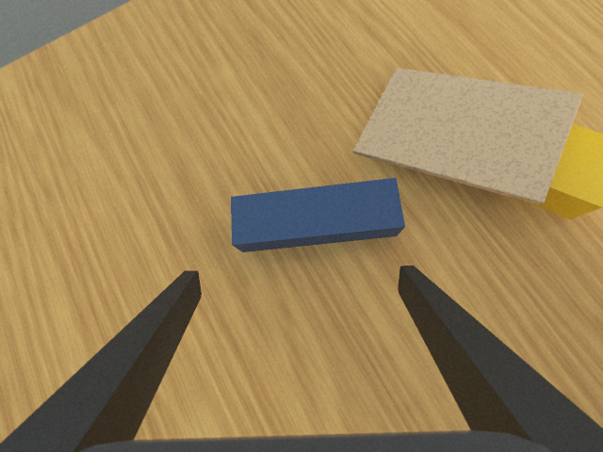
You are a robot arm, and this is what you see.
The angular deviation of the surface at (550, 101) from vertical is 76 deg.
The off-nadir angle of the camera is 16 deg.
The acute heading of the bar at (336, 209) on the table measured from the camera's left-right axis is 5 deg.
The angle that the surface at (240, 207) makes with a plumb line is 90 deg.
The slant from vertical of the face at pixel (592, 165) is 90 deg.
